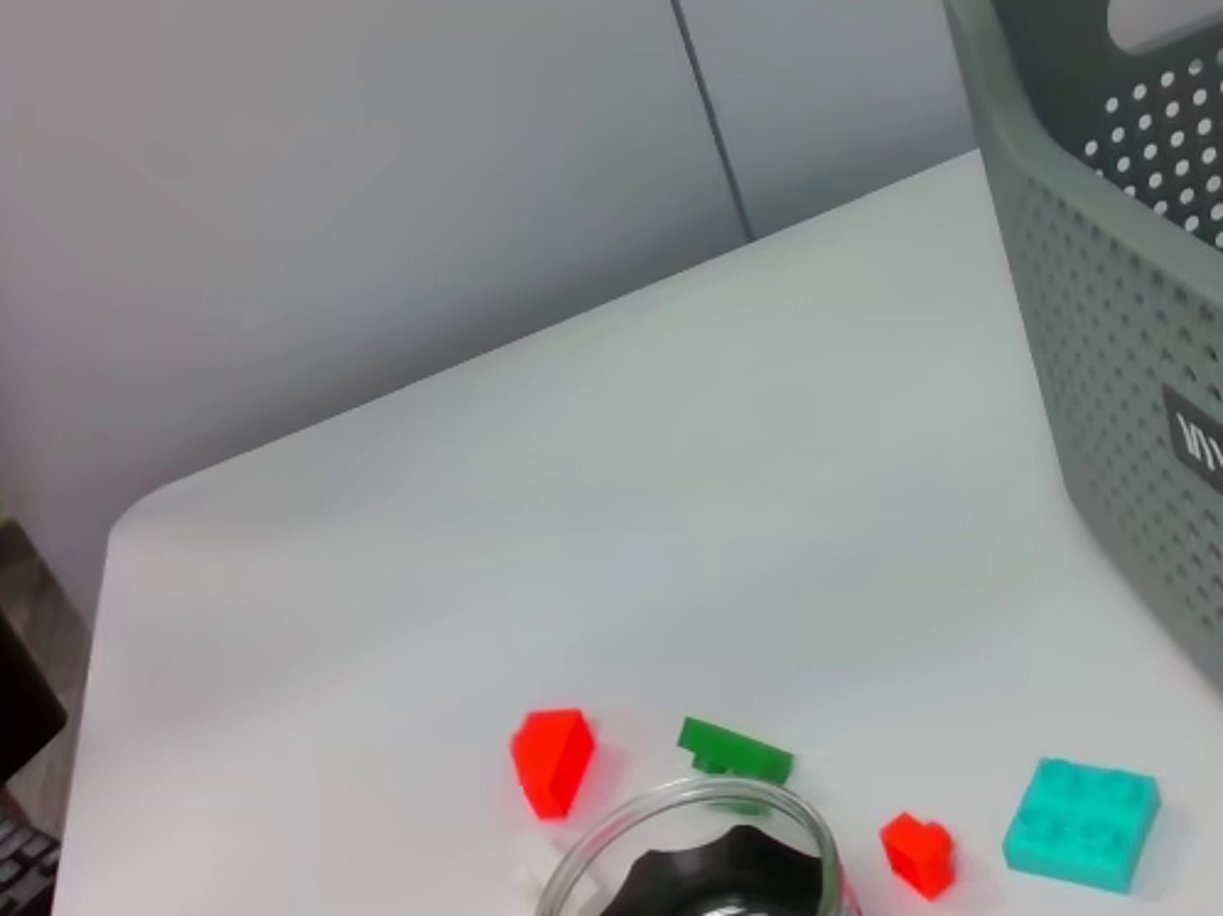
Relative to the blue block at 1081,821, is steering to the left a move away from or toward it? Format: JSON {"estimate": "away from"}
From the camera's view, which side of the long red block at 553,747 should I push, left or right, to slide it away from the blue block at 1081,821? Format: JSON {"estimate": "right"}
